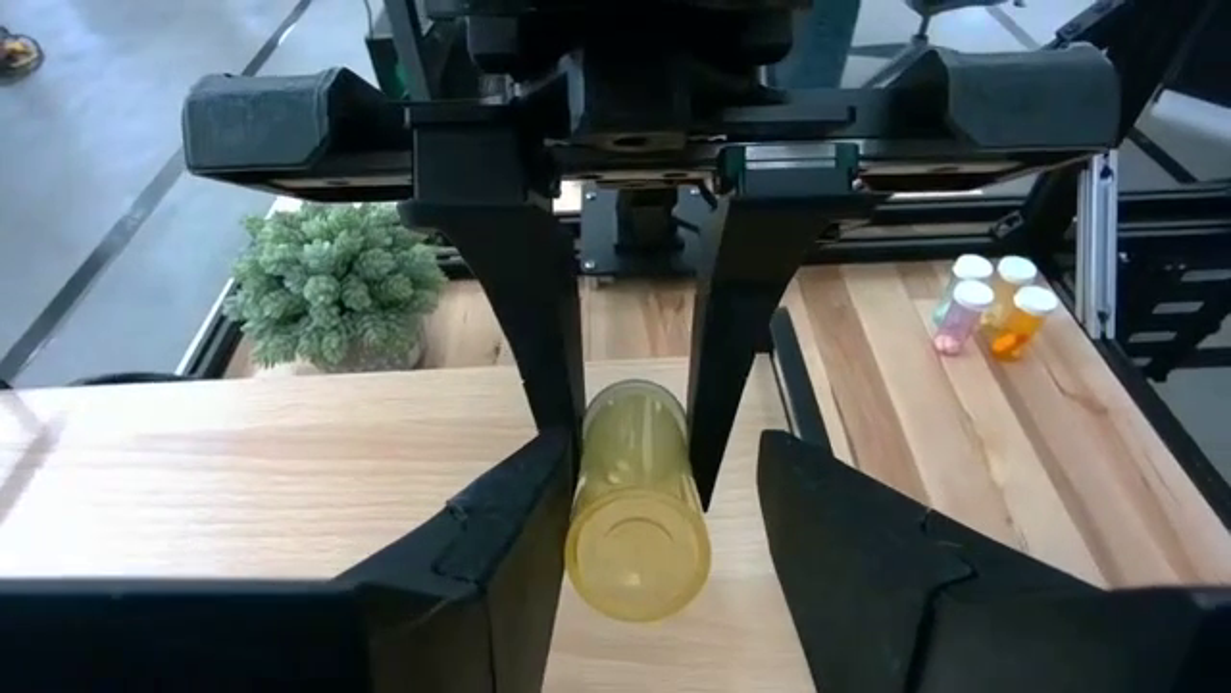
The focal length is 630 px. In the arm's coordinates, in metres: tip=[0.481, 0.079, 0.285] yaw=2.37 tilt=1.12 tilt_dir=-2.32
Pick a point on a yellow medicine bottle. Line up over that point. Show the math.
Yellow medicine bottle: pixel (639, 538)
Going straight down, the gripper lands at: (676, 501)
Error right in the picture ≈ -0.007 m
Error up in the picture ≈ -0.007 m
Picture right, in the arm's axes = (cos(yaw), sin(yaw)) = (cos(2.37), sin(2.37)) = (-0.717, 0.697)
Picture up, in the arm's axes = (-sin(yaw), cos(yaw)) = (-0.697, -0.717)
Move = error right * picture right + error up * picture up = -0.007 * (-0.717, 0.697) + (-0.007) * (-0.697, -0.717) = (0.010, 0.000) m
Target = tip + move = (0.481, 0.079) + (0.010, 0.000) = (0.491, 0.079) m
Distance to move = sqrt(0.010^2 + 0.000^2) = 0.010 m
Lined up before the move (within 0.02 m)? 0.010 < 0.02, so yes
